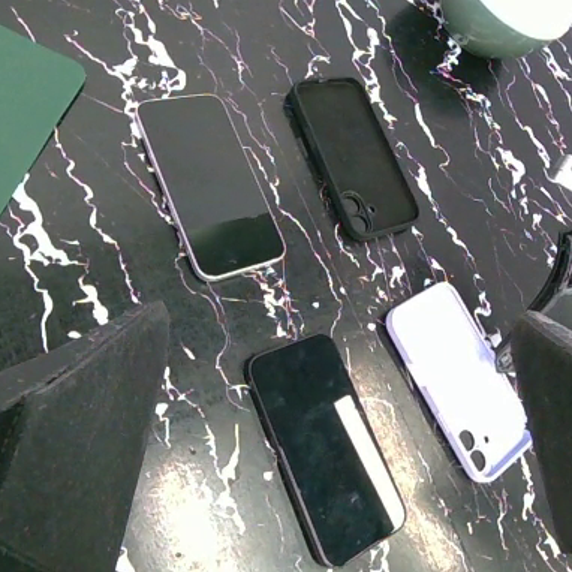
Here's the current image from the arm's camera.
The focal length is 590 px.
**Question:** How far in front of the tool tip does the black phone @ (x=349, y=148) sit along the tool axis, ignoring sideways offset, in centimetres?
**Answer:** 31.2 centimetres

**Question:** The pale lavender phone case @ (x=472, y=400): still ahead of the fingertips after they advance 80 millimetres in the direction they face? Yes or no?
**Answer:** Yes

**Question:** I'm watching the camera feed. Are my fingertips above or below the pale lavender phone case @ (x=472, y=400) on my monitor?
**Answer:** Above

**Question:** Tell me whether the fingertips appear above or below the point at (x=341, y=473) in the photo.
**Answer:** Above

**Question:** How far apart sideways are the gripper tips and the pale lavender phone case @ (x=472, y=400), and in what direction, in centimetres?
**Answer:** 10.1 centimetres right

